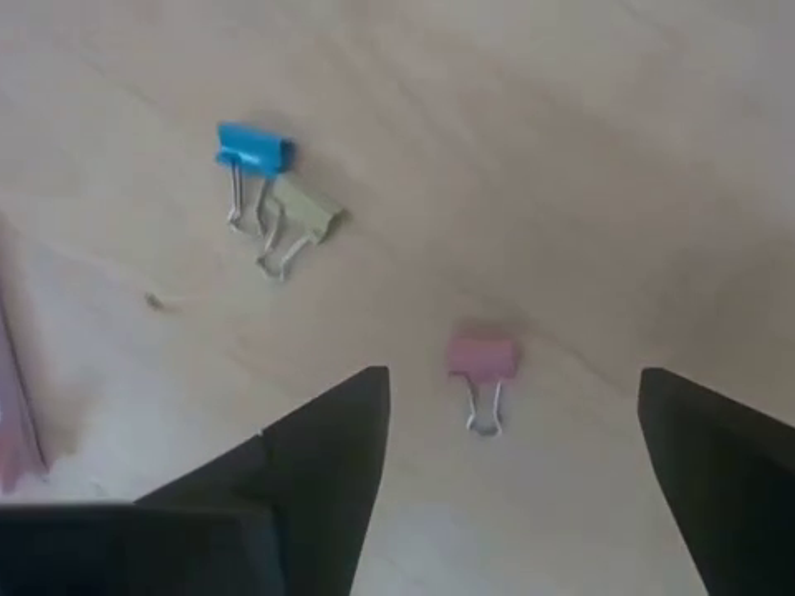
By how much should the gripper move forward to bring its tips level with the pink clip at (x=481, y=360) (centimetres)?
1.5 cm
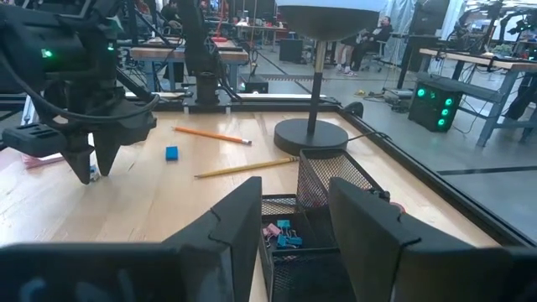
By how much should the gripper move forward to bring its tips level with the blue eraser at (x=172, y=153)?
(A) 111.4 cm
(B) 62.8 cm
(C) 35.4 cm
(C)
